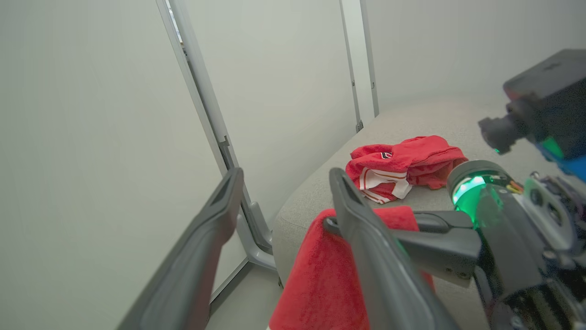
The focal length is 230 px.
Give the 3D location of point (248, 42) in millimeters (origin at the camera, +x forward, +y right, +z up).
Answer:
(772, -157, 403)

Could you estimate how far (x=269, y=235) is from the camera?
2.851 ft

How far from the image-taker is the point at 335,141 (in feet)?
4.32

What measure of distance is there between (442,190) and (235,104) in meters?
0.62

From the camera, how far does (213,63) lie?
0.67 m

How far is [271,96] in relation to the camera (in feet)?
2.88

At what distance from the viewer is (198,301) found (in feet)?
0.20

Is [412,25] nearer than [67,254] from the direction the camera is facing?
No

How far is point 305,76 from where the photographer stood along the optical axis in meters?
1.05

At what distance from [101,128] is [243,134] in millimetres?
392

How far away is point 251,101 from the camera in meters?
0.79

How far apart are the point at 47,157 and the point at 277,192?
0.68 meters

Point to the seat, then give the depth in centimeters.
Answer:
(434, 119), 75.5 centimeters

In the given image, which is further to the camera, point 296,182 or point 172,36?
point 296,182

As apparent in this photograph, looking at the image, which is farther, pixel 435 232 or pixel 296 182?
pixel 296 182

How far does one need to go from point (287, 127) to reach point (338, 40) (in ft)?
2.33

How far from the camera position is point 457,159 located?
0.39 m

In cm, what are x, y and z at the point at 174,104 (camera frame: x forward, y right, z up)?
(58.5, -31.5, 14.2)
